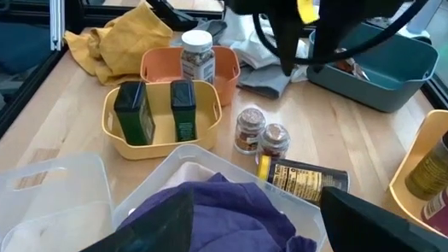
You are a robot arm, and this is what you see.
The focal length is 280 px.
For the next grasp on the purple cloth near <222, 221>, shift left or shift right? Looks like left.
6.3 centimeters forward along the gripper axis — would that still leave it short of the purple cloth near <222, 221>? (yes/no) yes
